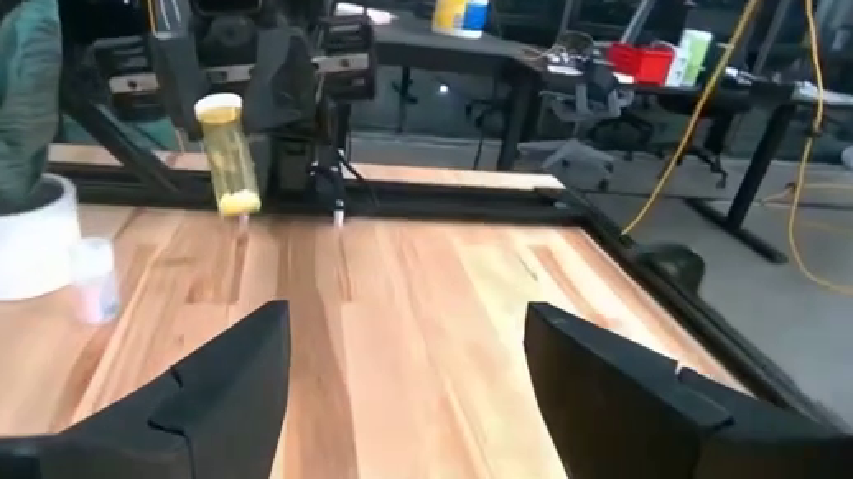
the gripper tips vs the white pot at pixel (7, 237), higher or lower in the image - lower
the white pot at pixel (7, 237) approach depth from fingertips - 27.5 centimetres
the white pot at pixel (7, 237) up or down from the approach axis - down
